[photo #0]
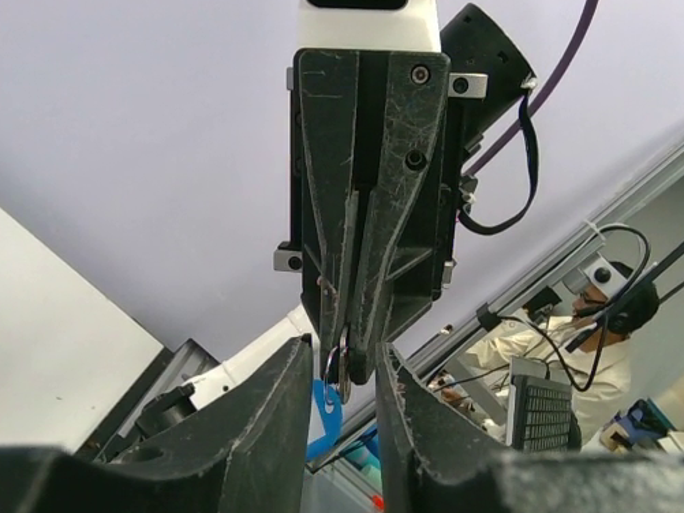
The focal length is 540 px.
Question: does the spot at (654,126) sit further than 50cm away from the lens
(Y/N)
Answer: Y.

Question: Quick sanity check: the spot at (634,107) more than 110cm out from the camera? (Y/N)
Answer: N.

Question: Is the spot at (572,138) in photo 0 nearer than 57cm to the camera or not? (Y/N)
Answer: N.

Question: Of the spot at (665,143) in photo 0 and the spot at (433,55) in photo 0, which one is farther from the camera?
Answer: The spot at (665,143) in photo 0.

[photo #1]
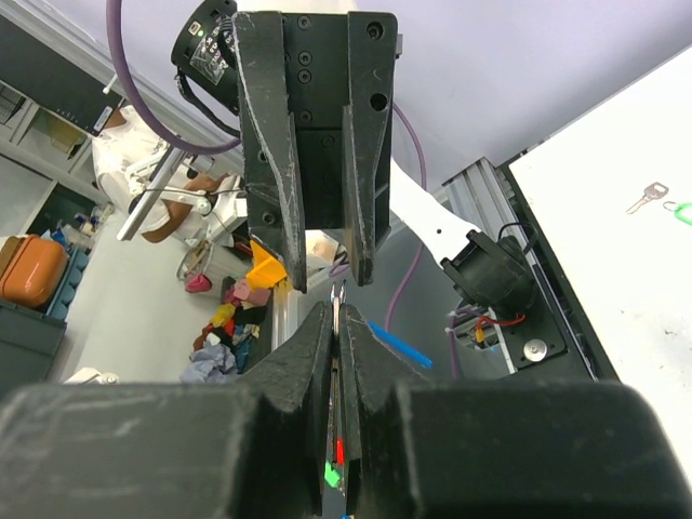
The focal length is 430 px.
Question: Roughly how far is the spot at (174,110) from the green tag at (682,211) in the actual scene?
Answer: 69.7cm.

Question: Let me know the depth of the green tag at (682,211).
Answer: 50.4cm.

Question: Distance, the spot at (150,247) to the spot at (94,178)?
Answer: 57.0cm.

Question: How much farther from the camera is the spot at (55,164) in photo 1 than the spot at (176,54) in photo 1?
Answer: 233.5cm.

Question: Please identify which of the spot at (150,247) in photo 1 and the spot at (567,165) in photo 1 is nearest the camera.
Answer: The spot at (567,165) in photo 1.

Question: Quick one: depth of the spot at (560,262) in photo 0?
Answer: 78.9cm.

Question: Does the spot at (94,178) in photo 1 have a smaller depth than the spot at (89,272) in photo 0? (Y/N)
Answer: N.

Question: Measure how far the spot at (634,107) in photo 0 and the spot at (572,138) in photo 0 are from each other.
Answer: 9.1cm.

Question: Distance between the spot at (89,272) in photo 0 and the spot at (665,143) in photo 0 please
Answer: 89.8cm.

